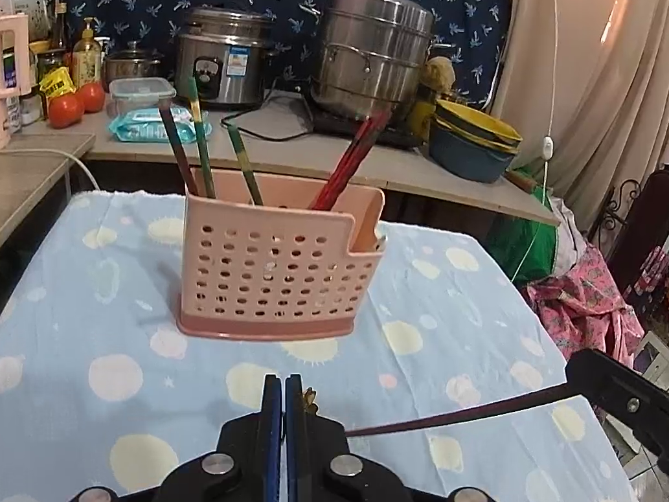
Please tell me whether the counter at (283, 153) or the blue spotted tablecloth at (127, 380) is farther from the camera. Answer in a sentence.
Answer: The counter is more distant.
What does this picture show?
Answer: A pink basket holding several sticks stands on a table with a spotted light-blue cloth, with black gripper parts in front and a kitchen counter with pots, bowls and food behind.
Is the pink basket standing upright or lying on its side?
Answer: The pink basket is standing upright.
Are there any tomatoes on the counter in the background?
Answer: Yes, there are red tomatoes on the counter at the left.
Hey, how wide's the pink perforated holder at (280, 276) (centimetres)? Answer in a sentence.
Answer: That'd be about 17.9 centimeters.
